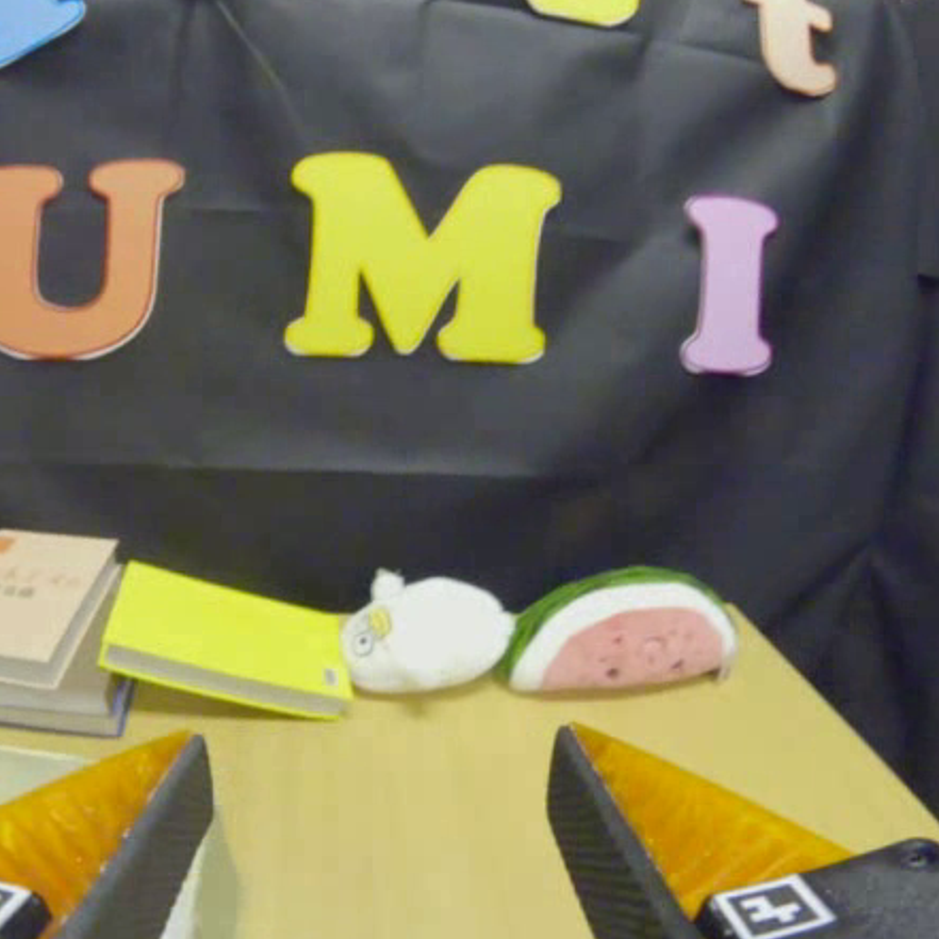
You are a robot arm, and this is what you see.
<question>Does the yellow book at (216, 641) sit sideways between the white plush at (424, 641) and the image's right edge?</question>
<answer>no</answer>
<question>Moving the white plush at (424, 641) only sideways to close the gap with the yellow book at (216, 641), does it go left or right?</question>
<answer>left</answer>
